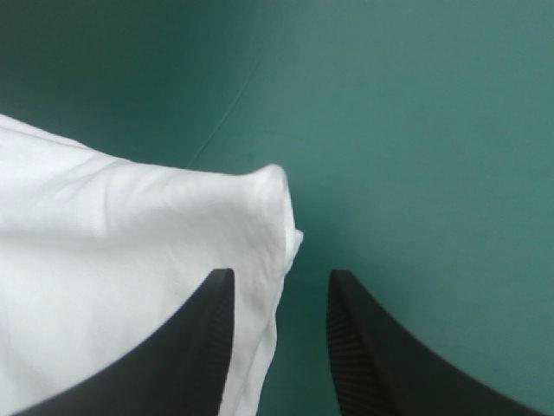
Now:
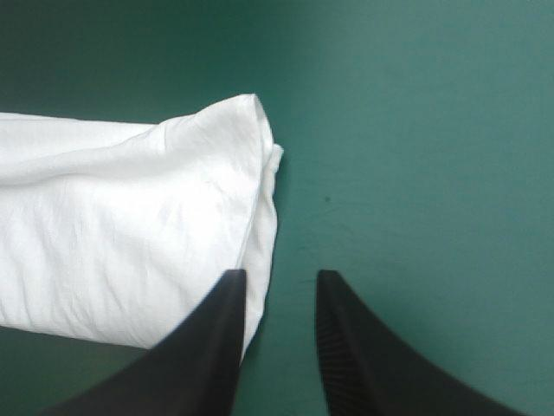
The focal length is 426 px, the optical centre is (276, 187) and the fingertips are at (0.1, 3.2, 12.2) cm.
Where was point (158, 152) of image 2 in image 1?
[93, 231]
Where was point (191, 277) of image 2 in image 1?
out of view
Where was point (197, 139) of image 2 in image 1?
[168, 227]
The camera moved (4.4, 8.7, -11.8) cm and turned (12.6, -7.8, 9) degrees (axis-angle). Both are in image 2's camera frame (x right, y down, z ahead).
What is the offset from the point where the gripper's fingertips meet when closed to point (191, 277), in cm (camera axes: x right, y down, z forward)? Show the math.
Match in image 1: out of view, so can't triangulate
Depth by eye ≈ 27.7 cm
Right of the camera = (x - centre x) × depth / focal length = (191 - 276) × 27.7 / 426 = -5.5 cm
Down from the camera = (y - centre y) × depth / focal length = (277 - 187) × 27.7 / 426 = 5.9 cm
From the fingertips = (right, down, depth) - fingertips = (-5.5, 5.9, 27.7) - (0.1, 3.2, 12.2) = (-5.6, 2.7, 15.5) cm
Would closing now pinch that exact spot? no
